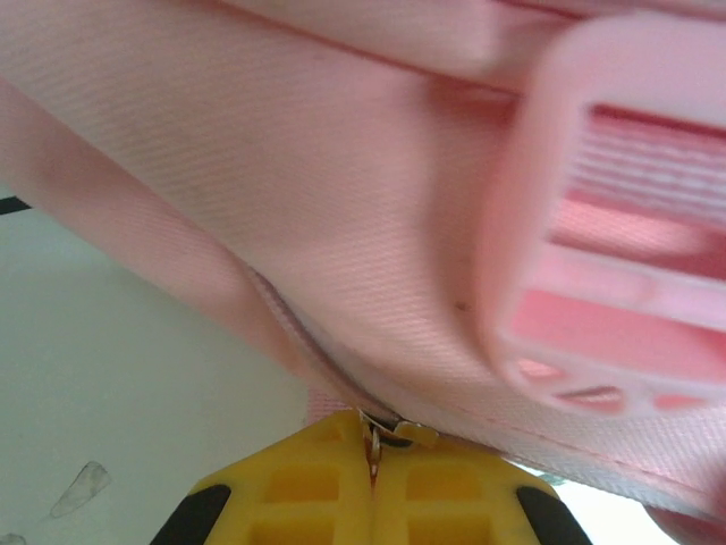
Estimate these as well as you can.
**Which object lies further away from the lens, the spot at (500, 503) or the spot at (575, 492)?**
the spot at (575, 492)

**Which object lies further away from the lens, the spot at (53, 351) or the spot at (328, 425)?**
the spot at (53, 351)

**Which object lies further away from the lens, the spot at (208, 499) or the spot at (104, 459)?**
the spot at (104, 459)

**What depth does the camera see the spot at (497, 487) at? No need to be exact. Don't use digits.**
six centimetres

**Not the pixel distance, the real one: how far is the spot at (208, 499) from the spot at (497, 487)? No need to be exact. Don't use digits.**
four centimetres

